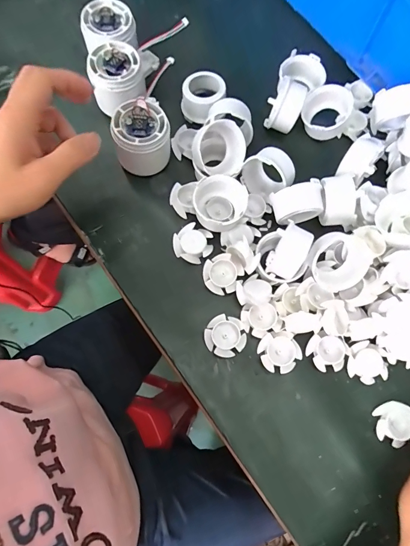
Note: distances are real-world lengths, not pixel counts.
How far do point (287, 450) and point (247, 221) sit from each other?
23.5 cm

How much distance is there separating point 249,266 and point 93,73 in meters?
0.26

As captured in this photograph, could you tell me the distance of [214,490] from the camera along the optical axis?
0.48 m

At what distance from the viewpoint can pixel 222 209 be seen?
388 millimetres

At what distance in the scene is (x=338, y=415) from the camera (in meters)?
0.32

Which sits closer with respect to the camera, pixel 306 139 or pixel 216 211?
pixel 216 211

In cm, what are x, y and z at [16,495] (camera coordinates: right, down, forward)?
(-11.1, 13.1, 18.5)

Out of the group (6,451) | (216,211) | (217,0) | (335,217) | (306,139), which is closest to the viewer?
(6,451)

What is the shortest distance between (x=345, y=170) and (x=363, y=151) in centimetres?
2.4

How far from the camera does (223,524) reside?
45.2 cm

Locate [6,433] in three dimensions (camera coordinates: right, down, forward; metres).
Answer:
(-0.126, 0.103, 0.203)

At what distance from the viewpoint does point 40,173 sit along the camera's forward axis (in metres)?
0.26

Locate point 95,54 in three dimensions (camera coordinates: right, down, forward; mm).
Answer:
(-115, -228, 376)

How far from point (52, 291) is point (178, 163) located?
2.532 ft

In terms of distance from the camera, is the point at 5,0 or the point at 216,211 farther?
the point at 5,0

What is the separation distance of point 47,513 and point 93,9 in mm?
479

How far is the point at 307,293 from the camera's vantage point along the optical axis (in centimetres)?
32.9

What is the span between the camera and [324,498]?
28.7 cm

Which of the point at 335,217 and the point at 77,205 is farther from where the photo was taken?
the point at 77,205

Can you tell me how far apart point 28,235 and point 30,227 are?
5.9cm

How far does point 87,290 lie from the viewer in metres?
1.13

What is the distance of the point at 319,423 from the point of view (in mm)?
313

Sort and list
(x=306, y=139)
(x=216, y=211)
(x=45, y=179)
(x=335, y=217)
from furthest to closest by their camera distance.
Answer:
(x=306, y=139)
(x=216, y=211)
(x=335, y=217)
(x=45, y=179)
